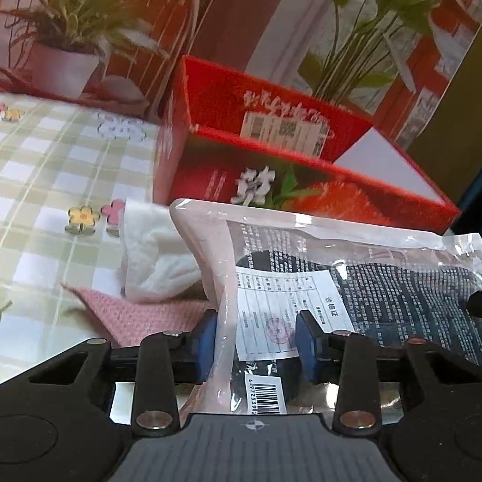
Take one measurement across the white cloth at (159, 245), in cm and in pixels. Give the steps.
Real size: about 6.6 cm
Endpoints: (156, 204), (163, 300)
Size in pixels = sqrt((163 - 156)^2 + (300 - 204)^2) = 96 px
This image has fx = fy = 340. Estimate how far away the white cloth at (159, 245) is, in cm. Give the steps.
Distance = focal length * real size / size in pixels = 340 * 6.6 / 96 = 23.4 cm
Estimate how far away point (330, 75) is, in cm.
57.0
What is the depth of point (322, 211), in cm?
28.2
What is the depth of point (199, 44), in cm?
49.0
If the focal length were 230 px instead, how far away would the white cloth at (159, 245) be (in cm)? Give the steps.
Distance = focal length * real size / size in pixels = 230 * 6.6 / 96 = 15.8 cm
